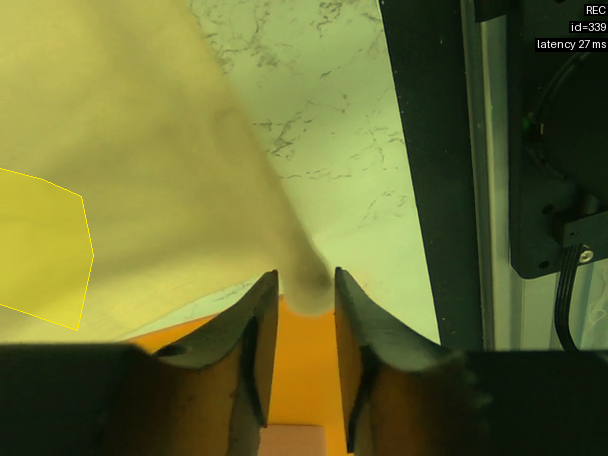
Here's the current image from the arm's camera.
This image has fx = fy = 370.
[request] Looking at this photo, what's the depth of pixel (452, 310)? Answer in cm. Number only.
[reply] 25.1
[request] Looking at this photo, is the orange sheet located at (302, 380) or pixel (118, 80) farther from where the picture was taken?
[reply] orange sheet located at (302, 380)
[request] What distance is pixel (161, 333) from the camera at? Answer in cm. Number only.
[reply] 23.9
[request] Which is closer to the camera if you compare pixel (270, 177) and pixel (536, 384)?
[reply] pixel (536, 384)
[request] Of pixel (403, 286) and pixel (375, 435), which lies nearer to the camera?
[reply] pixel (375, 435)
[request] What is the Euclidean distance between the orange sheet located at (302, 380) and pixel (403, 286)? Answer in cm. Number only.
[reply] 10.7
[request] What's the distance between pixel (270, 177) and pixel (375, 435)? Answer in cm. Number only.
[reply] 13.7
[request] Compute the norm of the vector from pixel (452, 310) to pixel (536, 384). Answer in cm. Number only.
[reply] 23.6
